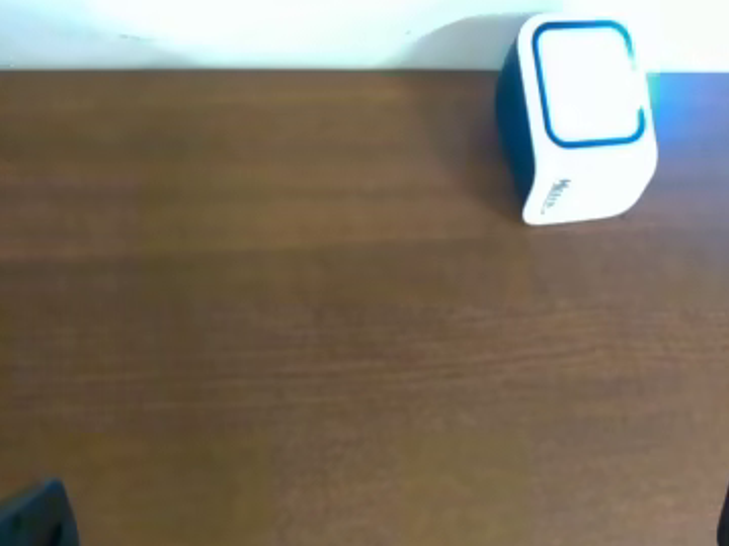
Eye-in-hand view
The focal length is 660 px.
deeper object, the spot at [355, 7] vs the spot at [199, 484]:
the spot at [355, 7]
direct distance the spot at [53, 265]–the spot at [260, 69]:
0.209 m
lens-to-spot at [9, 45] distance:
0.474 m
